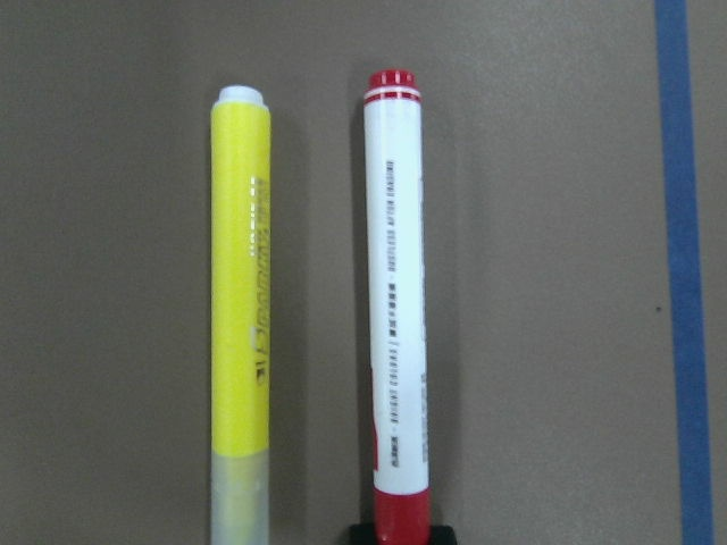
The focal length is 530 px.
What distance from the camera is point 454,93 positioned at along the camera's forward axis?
0.155 meters

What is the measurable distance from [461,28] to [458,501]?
0.140 m

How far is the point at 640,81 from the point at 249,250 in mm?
126

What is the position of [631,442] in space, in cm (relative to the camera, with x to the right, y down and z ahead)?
(8.0, 5.0, 15.8)

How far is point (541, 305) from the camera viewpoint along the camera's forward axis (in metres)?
0.156

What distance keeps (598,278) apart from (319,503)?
0.348 ft

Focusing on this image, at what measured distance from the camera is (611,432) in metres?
0.158

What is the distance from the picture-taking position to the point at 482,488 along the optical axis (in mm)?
157

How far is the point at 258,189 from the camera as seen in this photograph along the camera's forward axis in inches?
5.55

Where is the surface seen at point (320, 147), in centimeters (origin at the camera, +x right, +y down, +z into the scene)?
(-1.2, -3.7, 15.3)

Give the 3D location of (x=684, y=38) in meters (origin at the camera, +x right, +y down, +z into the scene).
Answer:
(0.097, -0.072, 0.158)

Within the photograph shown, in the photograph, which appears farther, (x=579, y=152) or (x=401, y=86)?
(x=579, y=152)

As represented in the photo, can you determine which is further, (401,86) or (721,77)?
(721,77)

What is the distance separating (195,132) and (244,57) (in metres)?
0.026

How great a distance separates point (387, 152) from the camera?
136 mm

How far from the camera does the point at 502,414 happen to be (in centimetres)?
15.6

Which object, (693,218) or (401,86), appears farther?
(693,218)

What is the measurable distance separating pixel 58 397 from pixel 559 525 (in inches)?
5.94

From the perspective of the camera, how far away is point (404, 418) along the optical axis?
0.137m

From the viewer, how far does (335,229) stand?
15.4 cm

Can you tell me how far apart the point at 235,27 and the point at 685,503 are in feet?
0.639
